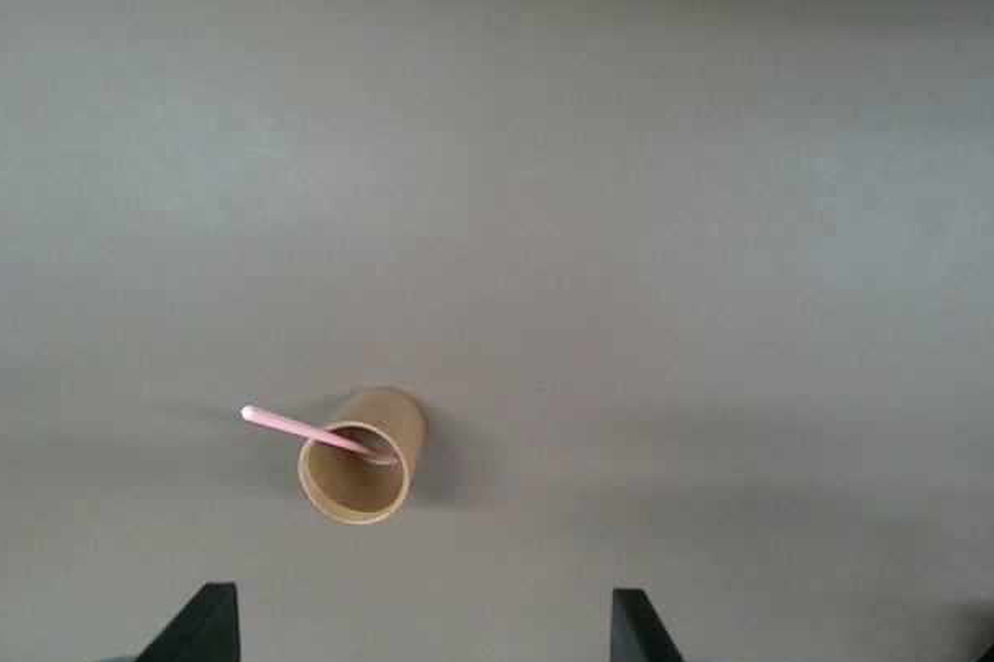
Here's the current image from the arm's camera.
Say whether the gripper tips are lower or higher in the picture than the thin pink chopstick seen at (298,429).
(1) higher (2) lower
2
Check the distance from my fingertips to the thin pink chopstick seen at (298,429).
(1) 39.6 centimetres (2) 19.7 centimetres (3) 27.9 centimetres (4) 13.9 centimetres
3
